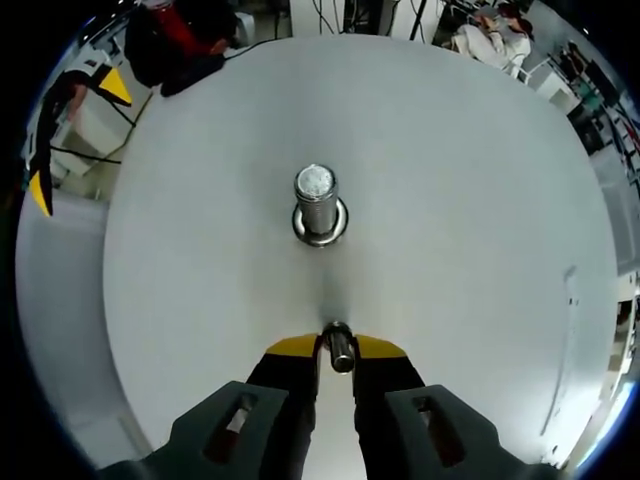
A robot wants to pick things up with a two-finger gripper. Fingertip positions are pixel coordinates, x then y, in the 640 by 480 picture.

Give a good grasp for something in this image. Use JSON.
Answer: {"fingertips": [[281, 213], [355, 205]]}

